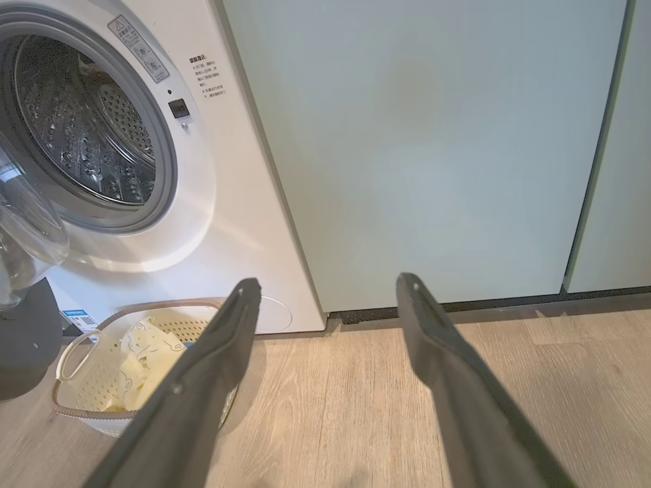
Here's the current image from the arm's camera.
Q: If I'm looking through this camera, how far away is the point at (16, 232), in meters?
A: About 0.402 m from the camera.
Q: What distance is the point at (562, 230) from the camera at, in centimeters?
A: 48.5 cm, roughly.
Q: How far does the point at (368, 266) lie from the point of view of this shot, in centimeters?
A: The camera is 55.8 cm from the point at (368, 266).
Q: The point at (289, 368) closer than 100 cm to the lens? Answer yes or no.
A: yes
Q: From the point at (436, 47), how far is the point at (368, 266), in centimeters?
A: About 32.9 cm.
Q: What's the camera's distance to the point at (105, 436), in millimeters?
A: Maybe 626 mm.
